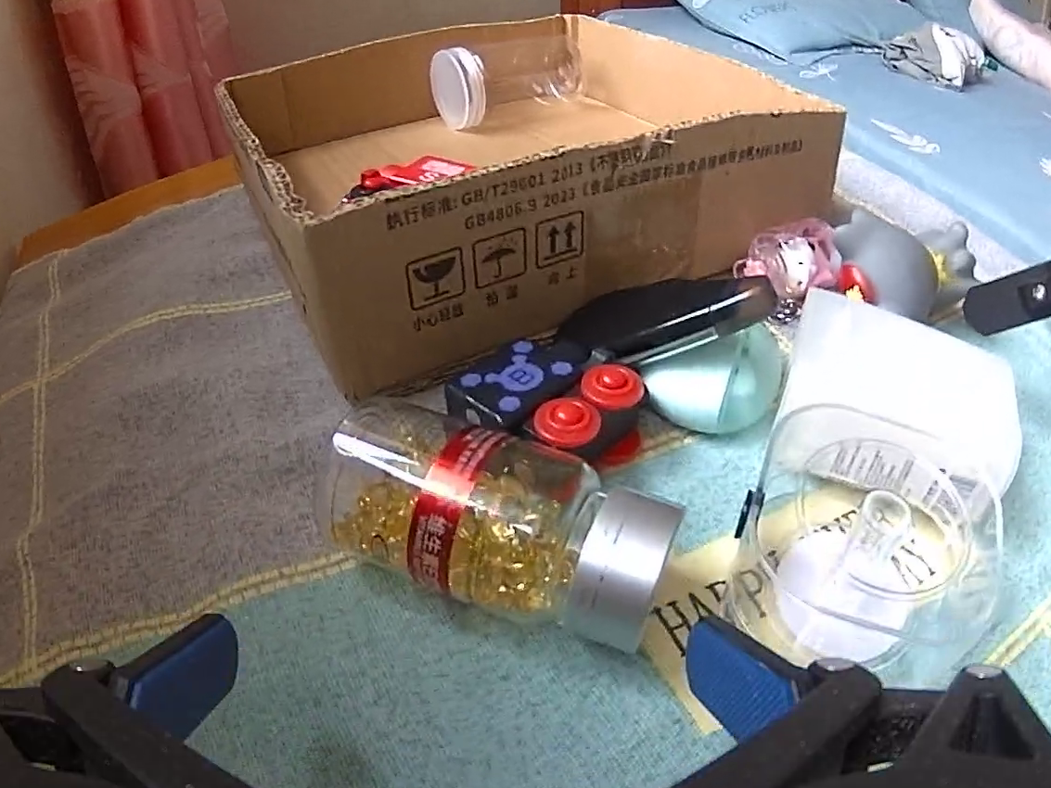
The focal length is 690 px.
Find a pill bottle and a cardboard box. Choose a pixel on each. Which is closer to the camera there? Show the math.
Pill bottle: at (504, 523), depth ≈ 16.2 cm
Cardboard box: at (653, 175), depth ≈ 23.1 cm
Compare the depths: 16.2 < 23.1
Closer: pill bottle
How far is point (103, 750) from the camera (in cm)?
7.1
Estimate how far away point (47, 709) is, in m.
0.08
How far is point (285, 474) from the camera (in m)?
0.23
